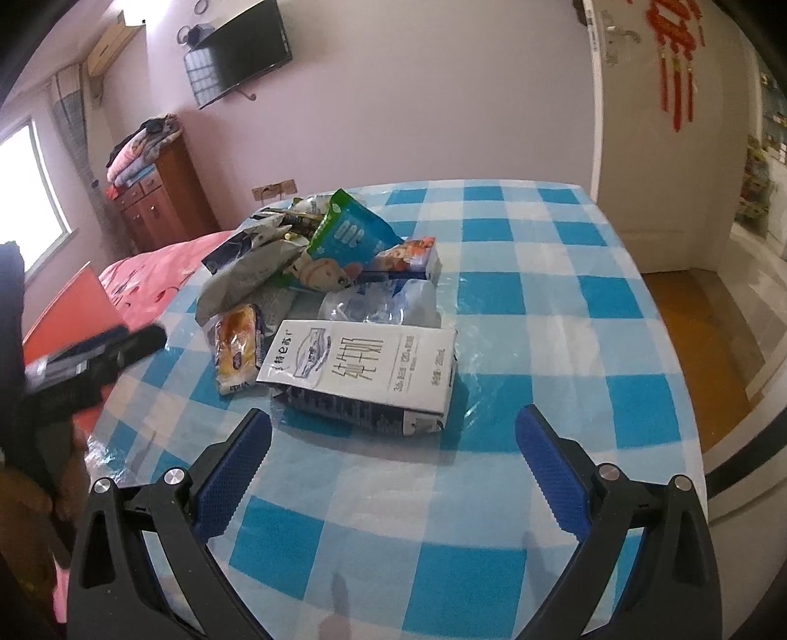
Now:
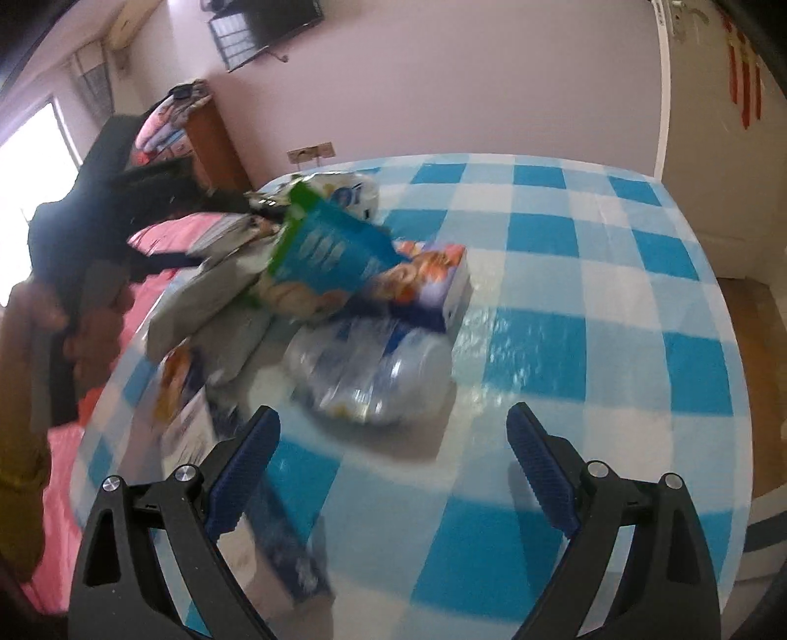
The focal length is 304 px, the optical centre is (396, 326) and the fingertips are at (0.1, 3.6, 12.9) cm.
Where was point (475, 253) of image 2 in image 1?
[440, 245]
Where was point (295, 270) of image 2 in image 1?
[328, 249]
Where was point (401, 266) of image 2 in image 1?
[395, 249]
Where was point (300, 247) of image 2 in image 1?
[336, 232]
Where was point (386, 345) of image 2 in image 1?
[393, 290]
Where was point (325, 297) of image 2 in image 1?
[346, 269]
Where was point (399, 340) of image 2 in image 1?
[402, 285]
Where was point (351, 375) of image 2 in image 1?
[372, 312]
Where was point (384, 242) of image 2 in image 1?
[388, 230]
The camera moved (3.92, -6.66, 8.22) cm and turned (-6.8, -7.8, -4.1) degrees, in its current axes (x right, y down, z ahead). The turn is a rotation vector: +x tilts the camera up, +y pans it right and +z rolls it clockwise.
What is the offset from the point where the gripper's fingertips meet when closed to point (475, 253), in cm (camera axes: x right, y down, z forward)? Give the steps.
In image 1: (440, 245)
Lens distortion: small
With the camera's turn undone = (440, 245) rotated by (6.8, 7.8, 4.1) degrees = (494, 207)
Disparity in y = 207 − 253 = -46 px
Pixels from centre = 207 − 326 = -119 px
Depth = (focal length × move down − pixels from centre × move ahead) / disparity = (304 × (-6.66) − (-119) × 8.22) / (-46) = (-2024.64 − (-978.18)) / (-46) = -1046.46 / (-46) = 22.7 cm
Right of the camera ≈ 6.2 cm
Down from the camera ≈ -5.6 cm
Offset = (right, down, depth) − fingertips = (6.2, -5.6, 22.7) − (0.1, 3.6, 12.9) = (6.1, -9.2, 9.8) cm
Would the fingertips close on that exact spot? no
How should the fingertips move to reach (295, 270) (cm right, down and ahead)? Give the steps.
In image 1: (328, 249)
Lens distortion: small
With the camera's turn undone = (328, 249) rotated by (6.8, 7.8, 4.1) degrees = (376, 208)
Disparity in x = 376 − 295 = 81 px
Pixels from centre = 376 − 396 = -20 px
Depth = (focal length × move right − pixels from centre × move ahead) / disparity = (304 × 3.92 − (-20) × 8.22) / 81 = (1191.68 − (-164.4)) / 81 = 1356.08 / 81 = 16.7 cm
Right of the camera ≈ -5.8 cm
Down from the camera ≈ -3.2 cm
Offset = (right, down, depth) − fingertips = (-5.8, -3.2, 16.7) − (0.1, 3.6, 12.9) = (-5.9, -6.8, 3.8) cm
Would the fingertips close on that exact spot? no
